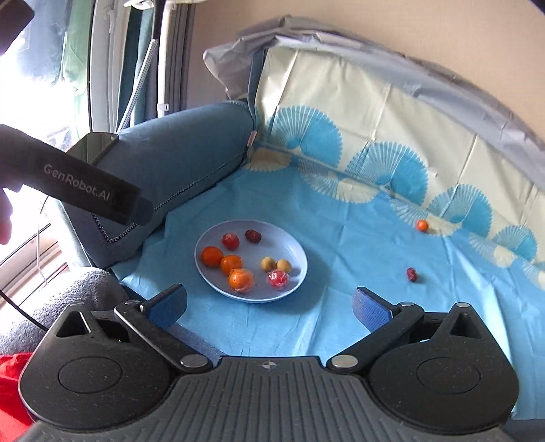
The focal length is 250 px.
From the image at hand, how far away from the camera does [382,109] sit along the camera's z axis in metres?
0.641

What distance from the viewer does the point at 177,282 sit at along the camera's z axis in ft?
1.241

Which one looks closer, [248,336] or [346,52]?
[248,336]

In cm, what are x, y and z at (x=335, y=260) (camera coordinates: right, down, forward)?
(12.9, 6.6, 50.1)

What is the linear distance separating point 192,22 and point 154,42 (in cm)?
35.5

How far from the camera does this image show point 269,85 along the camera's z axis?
0.721 metres

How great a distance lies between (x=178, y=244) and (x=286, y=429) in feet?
1.444

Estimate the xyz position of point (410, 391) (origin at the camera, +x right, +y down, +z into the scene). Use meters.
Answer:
(0.031, 0.036, 0.042)

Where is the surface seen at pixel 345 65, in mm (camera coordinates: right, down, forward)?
(221, -482, 624)

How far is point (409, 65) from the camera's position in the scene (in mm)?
564

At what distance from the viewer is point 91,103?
0.833m

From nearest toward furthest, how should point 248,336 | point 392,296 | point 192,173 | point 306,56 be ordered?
point 248,336
point 392,296
point 192,173
point 306,56

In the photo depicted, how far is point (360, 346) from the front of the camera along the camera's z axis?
6.4 centimetres

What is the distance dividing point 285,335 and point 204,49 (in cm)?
111.7

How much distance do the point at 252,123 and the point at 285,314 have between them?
604 mm

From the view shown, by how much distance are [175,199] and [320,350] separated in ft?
1.310

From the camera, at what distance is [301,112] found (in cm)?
71.8

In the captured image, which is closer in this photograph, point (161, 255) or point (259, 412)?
point (259, 412)

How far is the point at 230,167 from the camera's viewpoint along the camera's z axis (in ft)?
2.314

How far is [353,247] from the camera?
54.2cm

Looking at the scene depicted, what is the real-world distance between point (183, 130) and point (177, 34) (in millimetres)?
658

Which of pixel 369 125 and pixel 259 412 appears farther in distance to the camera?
pixel 369 125

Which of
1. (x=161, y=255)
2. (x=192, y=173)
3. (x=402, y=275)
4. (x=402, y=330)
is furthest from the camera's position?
(x=192, y=173)
